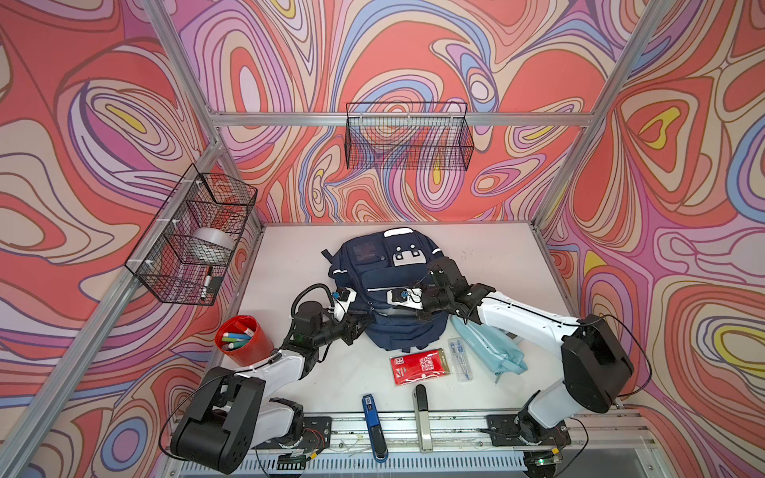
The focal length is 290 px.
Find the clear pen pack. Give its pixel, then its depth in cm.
(457, 348), 88.5 cm
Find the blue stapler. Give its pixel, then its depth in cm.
(376, 431), 72.7 cm
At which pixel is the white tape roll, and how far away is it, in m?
(225, 238), 0.758 m
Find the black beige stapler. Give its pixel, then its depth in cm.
(422, 402), 74.8 cm
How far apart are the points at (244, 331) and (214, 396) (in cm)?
40.0
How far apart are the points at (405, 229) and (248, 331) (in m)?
0.630
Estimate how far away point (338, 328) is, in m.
0.759
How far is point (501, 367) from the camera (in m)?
0.814
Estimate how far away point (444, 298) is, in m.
0.707
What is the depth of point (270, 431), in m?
0.567
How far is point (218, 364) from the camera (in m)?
0.874
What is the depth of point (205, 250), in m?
0.724
